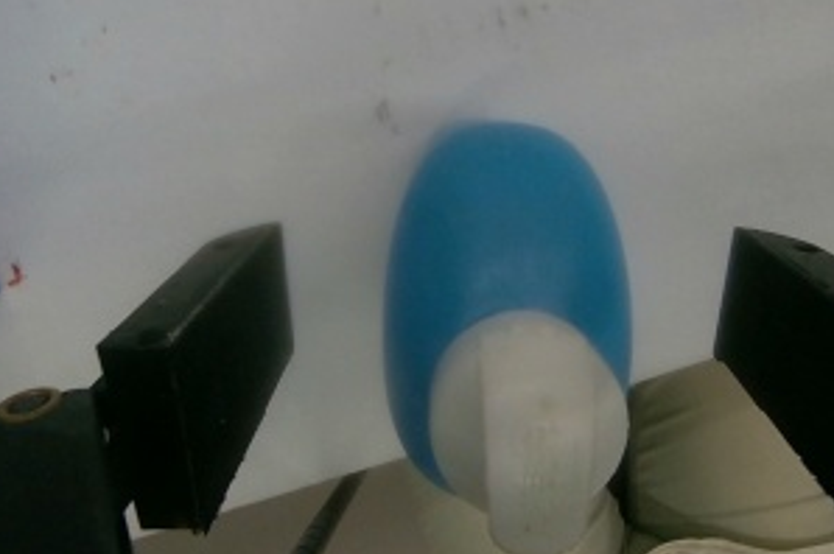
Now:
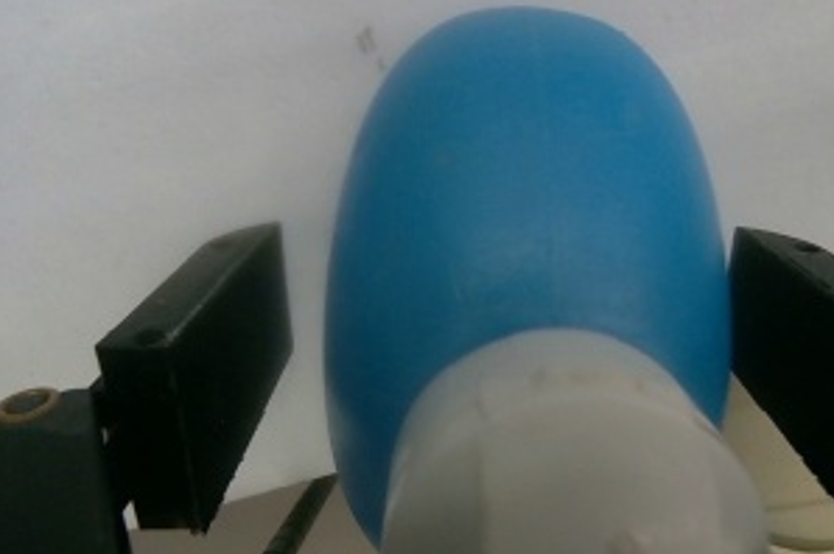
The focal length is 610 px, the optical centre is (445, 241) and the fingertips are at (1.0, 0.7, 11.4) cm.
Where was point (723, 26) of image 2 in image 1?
[669, 94]
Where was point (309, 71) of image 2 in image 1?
[336, 135]
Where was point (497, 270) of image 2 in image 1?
[488, 280]
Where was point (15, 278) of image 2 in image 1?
[91, 307]
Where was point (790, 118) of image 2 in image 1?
[725, 165]
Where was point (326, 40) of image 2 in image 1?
[349, 110]
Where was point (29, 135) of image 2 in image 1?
[108, 189]
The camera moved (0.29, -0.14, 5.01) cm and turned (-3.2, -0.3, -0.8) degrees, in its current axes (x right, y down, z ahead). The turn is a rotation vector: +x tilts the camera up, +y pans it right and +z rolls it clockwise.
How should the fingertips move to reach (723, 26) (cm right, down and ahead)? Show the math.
In image 1: (669, 94)
Lens distortion: small
Without the rotation = (669, 94) rotated by (3.2, 0.3, 0.8) degrees = (678, 60)
Shift in x = 678 - 723 = -45 px
Pixels from centre = 678 - 445 = 233 px
Depth = (focal length * move right - pixels from centre * move ahead) / shift = (610 * 0.29 - 233 * 5.01) / (-45) = (176.9 - 1167.33) / (-45) = -990.43 / (-45) = 22.0 cm
Right of the camera: about 10.2 cm
Down from the camera: about -7.9 cm
Offset = (right, down, depth) - fingertips = (10.2, -7.9, 22.0) - (1.0, 0.7, 11.4) = (9.2, -8.6, 10.6) cm
Between the fingers? no
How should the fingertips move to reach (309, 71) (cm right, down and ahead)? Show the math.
In image 1: (336, 135)
Lens distortion: small
Without the rotation = (336, 135) rotated by (3.2, 0.3, 0.8) degrees = (340, 98)
Shift in x = 340 - 309 = 31 px
Pixels from centre = 340 - 445 = -105 px
Depth = (focal length * move right - pixels from centre * move ahead) / shift = (610 * 0.29 - (-105) * 5.01) / 31 = (176.9 - (-526.05)) / 31 = 702.95 / 31 = 22.7 cm
Right of the camera = (x - centre x) * depth / focal length = (309 - 445) * 22.7 / 610 = -5.1 cm
Down from the camera = (y - centre y) * depth / focal length = (71 - 241) * 22.7 / 610 = -6.3 cm
Offset = (right, down, depth) - fingertips = (-5.1, -6.3, 22.7) - (1.0, 0.7, 11.4) = (-6.1, -7.0, 11.3) cm
Between the fingers? no
